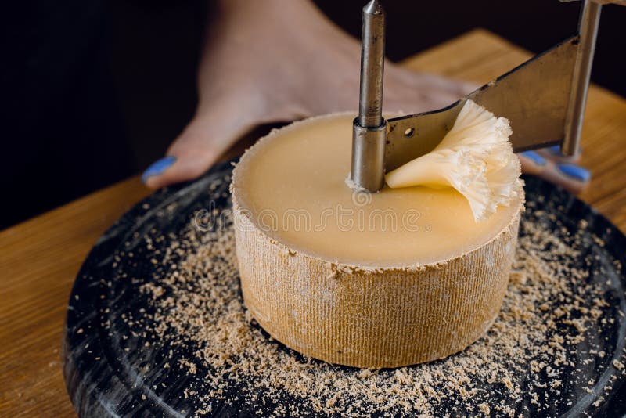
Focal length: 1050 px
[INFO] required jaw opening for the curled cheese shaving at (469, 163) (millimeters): 49
